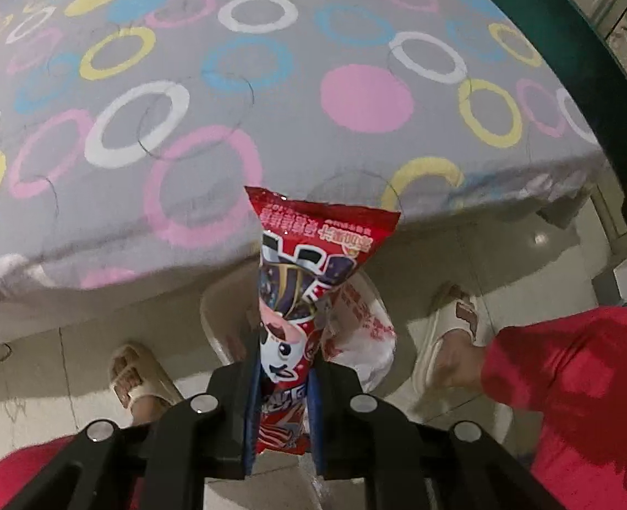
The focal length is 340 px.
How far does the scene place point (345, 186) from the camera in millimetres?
282

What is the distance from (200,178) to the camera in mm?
261

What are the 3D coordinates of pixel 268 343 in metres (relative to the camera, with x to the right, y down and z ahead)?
(-0.013, 0.026, 0.095)

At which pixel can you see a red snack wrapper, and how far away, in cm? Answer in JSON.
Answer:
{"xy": [309, 263], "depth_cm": 8.7}

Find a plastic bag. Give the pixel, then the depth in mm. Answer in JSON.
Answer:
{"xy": [359, 325], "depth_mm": 559}

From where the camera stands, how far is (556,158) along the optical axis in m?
0.34

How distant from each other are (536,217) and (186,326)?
1.00 m

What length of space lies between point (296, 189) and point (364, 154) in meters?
0.07

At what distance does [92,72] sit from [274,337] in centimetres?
40.1

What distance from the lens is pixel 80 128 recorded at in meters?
0.27

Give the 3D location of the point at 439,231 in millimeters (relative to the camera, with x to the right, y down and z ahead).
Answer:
(311, -58, 796)

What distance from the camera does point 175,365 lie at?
24.51 inches

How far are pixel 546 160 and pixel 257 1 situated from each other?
43.4 centimetres

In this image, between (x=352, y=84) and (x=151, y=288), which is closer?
(x=151, y=288)

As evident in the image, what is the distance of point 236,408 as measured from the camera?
7.9cm

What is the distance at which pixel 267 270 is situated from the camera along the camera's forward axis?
0.09 m

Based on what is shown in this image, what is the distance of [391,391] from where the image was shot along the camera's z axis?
66.0cm

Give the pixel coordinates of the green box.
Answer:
(556, 32)

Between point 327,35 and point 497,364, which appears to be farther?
point 497,364

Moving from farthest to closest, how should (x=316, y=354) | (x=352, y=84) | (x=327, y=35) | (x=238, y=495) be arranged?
1. (x=238, y=495)
2. (x=327, y=35)
3. (x=352, y=84)
4. (x=316, y=354)
